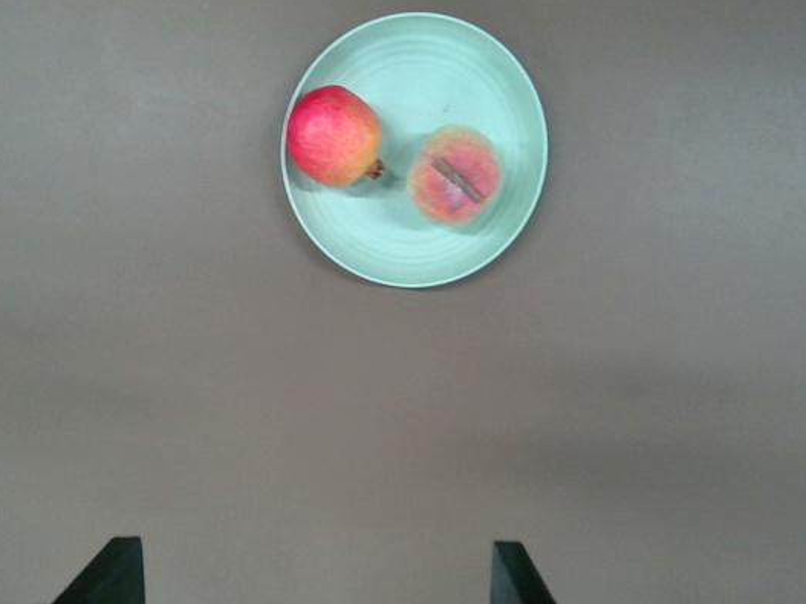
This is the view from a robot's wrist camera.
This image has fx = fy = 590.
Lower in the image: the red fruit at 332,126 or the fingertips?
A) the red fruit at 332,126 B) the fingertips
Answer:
B
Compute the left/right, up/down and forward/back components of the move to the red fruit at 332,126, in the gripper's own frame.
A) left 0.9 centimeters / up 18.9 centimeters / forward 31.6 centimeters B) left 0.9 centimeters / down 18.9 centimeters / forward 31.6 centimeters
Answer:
A
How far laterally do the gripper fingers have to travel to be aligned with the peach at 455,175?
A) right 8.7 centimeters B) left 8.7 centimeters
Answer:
A
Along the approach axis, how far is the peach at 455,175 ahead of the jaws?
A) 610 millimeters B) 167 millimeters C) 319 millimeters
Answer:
C
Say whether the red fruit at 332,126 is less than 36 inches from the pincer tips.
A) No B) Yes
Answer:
B
